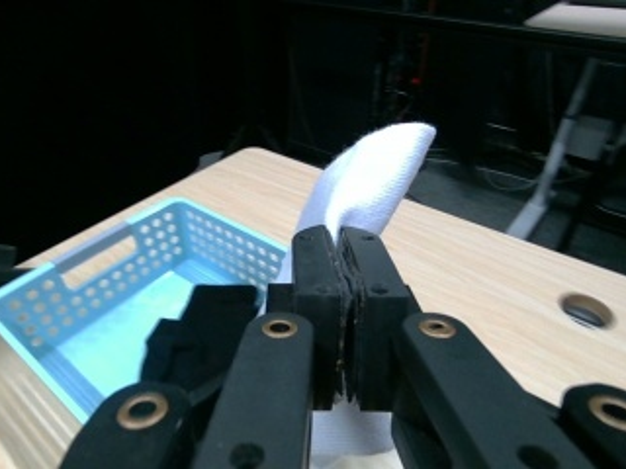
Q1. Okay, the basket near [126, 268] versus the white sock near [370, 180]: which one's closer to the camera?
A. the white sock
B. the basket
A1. A.

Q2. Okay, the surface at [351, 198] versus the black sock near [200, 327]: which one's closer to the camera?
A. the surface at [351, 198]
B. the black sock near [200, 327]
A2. A.

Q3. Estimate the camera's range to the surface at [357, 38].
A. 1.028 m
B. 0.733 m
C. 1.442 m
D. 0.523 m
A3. C.

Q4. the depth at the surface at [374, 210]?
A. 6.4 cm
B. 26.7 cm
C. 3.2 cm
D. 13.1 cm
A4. D.

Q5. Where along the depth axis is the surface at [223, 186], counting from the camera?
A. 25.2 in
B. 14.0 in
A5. A.

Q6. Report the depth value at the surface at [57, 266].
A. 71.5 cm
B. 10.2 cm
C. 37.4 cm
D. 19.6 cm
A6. C.

